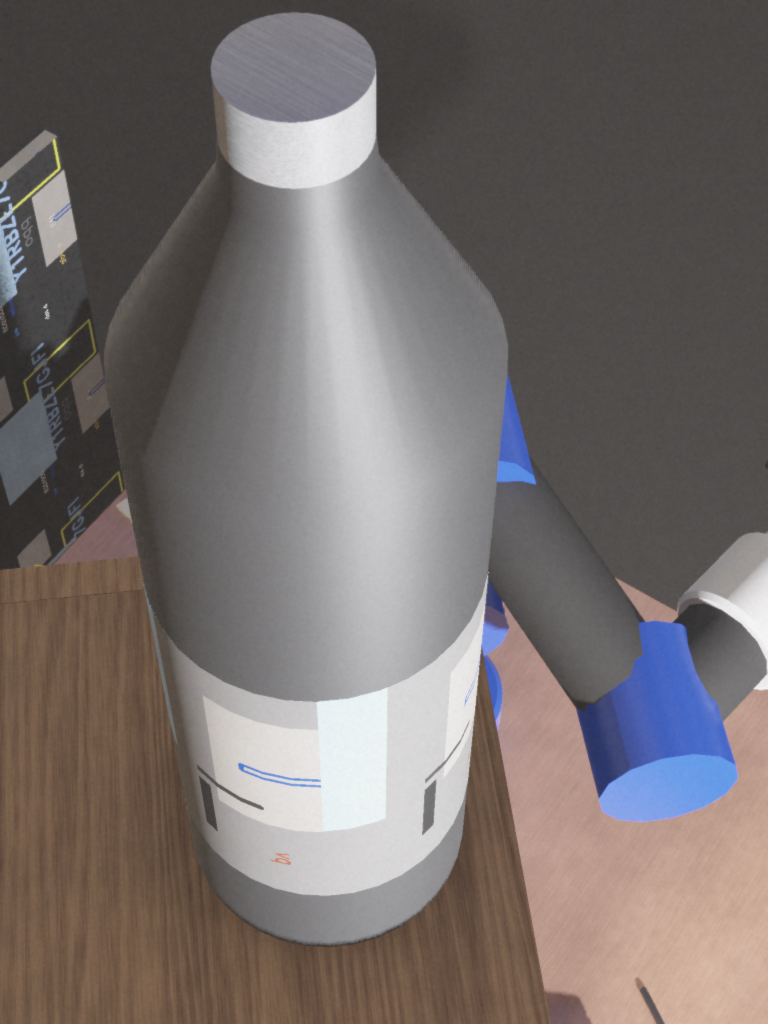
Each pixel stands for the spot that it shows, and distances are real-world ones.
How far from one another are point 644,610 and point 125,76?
191.1 centimetres

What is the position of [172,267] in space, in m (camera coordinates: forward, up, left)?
(0.354, 0.049, 0.042)

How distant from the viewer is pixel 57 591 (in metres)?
0.623

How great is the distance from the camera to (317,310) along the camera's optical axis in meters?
0.340

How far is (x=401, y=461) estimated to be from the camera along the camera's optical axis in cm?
35.9

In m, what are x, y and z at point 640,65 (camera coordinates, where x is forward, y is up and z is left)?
(2.986, 0.755, -0.434)

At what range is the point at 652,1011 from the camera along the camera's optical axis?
1.163m

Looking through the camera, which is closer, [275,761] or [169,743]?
[275,761]

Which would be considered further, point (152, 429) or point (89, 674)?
point (89, 674)

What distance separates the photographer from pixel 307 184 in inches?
12.77

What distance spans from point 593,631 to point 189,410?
64.9 cm

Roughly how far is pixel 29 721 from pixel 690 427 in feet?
6.657

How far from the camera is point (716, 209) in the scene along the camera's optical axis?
278.9 cm

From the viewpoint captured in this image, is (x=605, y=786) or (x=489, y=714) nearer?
(x=489, y=714)

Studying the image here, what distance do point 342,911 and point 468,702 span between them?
0.091 m

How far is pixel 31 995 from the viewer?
539 mm

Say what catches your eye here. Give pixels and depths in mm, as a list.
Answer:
- bottle (312,496): 357 mm

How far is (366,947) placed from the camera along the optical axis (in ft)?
1.800
